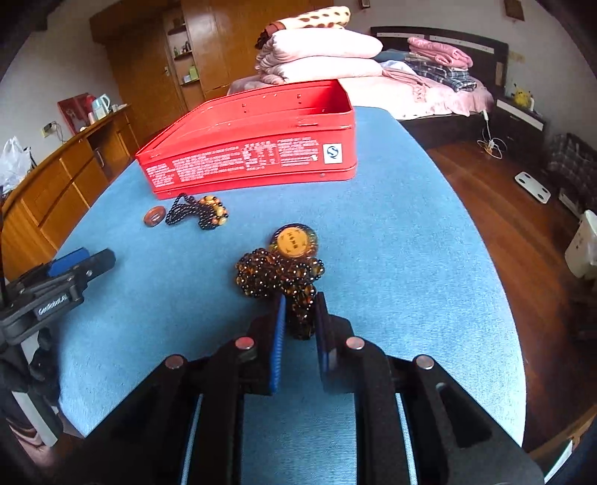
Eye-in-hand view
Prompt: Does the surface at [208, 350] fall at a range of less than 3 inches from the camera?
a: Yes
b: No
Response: b: No

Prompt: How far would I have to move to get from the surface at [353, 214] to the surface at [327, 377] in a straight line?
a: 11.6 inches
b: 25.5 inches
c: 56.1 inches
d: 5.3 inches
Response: d: 5.3 inches

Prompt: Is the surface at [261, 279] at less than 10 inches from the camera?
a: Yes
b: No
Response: a: Yes

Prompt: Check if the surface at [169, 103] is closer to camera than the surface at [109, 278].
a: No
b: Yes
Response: a: No

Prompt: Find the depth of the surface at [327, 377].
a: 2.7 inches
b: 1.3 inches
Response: a: 2.7 inches

